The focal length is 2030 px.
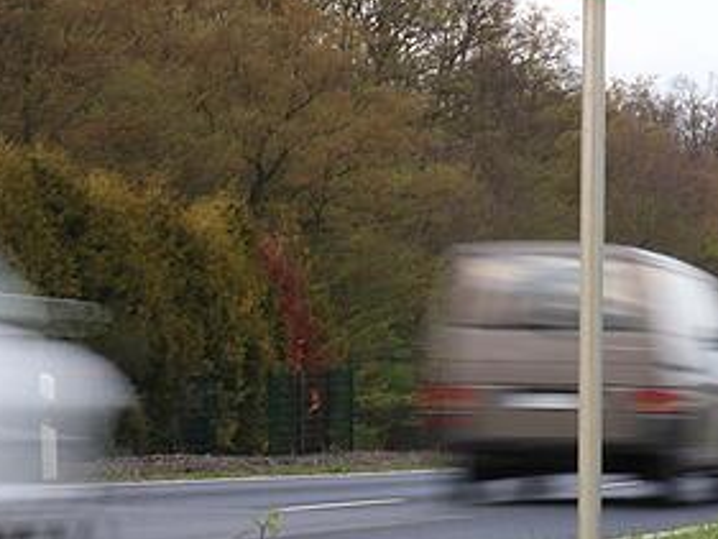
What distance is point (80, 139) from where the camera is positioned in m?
41.8

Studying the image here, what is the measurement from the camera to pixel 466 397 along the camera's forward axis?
16251mm

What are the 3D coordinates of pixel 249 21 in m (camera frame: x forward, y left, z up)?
(47.44, 2.56, 5.79)

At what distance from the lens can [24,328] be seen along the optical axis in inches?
356

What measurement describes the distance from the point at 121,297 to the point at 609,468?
15980 millimetres

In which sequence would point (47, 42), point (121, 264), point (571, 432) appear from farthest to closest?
point (47, 42) → point (121, 264) → point (571, 432)

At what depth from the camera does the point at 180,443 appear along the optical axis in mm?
32666

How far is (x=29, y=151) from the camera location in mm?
31340

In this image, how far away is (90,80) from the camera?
41.5 meters

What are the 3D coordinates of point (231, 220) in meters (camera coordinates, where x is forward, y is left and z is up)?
(35.92, 2.26, 0.86)

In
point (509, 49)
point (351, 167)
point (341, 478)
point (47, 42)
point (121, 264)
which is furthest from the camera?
point (509, 49)

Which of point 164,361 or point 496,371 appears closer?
point 496,371

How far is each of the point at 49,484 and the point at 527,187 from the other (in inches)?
1920

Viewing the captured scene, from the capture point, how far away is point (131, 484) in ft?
67.6

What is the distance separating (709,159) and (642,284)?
63.9m

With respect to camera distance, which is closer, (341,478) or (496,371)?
(496,371)

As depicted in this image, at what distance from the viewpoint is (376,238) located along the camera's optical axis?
163ft

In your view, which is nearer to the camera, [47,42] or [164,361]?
[164,361]

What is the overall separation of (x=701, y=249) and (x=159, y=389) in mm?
37993

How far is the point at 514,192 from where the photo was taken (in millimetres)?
57226

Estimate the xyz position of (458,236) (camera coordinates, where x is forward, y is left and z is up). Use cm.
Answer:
(5188, -255, 85)

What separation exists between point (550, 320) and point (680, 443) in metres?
1.59

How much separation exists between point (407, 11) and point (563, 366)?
39.8 meters
